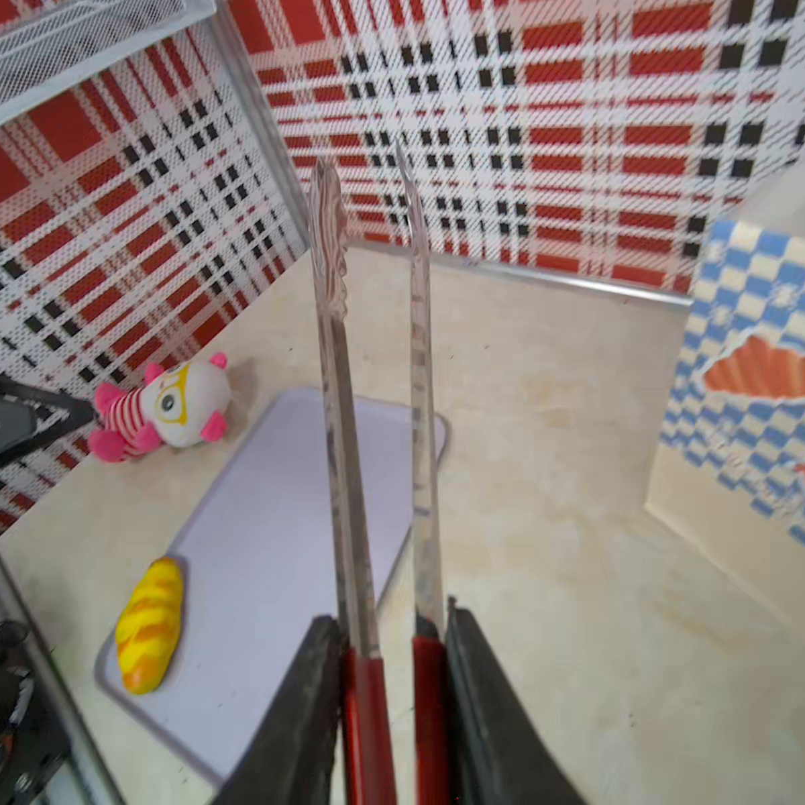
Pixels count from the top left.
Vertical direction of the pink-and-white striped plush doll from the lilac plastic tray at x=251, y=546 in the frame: up
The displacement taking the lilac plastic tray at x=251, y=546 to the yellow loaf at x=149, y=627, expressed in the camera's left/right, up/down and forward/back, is 8 cm to the left, 5 cm down and 7 cm back.
